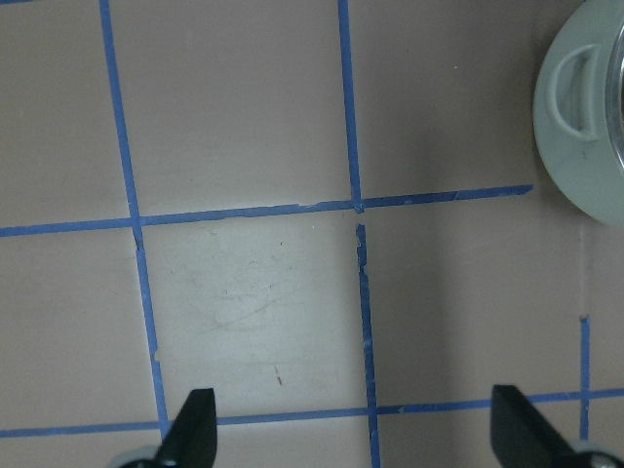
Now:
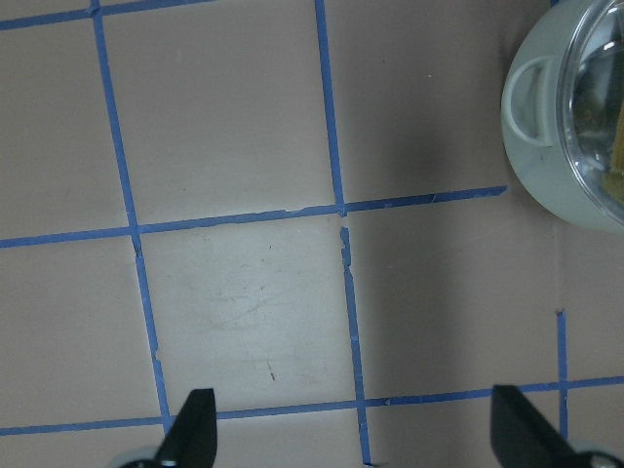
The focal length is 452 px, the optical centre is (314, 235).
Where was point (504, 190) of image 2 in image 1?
[530, 189]
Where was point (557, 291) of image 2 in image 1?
[582, 296]
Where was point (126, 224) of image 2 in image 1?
[127, 215]
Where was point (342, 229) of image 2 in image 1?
[358, 226]
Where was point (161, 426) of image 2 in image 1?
[158, 431]
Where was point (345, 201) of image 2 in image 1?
[363, 196]
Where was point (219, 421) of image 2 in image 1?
[221, 426]
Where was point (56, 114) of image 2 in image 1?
[54, 95]
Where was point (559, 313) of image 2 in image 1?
[583, 319]
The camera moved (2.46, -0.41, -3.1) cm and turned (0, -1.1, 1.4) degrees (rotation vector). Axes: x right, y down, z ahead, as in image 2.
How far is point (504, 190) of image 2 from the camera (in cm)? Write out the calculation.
In image 1: (530, 189)
Lens distortion: small
Without the rotation = (530, 189) rotated by (0, 1.1, -1.4) degrees = (540, 183)
Disparity in x = 540 - 504 = 36 px
Pixels from centre = 540 - 314 = 226 px
Depth = (focal length * move right - pixels from centre * move ahead) / disparity = (452 * 2.46 - 226 * (-3.1)) / 36 = (1111.92 - (-700.6)) / 36 = 1812.52 / 36 = 50.3 cm
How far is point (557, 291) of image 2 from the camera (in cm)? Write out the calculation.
In image 1: (582, 296)
Lens distortion: small
Without the rotation = (582, 296) rotated by (0, 1.1, -1.4) degrees = (595, 290)
Disparity in x = 595 - 557 = 38 px
Pixels from centre = 595 - 314 = 281 px
Depth = (focal length * move right - pixels from centre * move ahead) / disparity = (452 * 2.46 - 281 * (-3.1)) / 38 = (1111.92 - (-871.1)) / 38 = 1983.02 / 38 = 52.2 cm
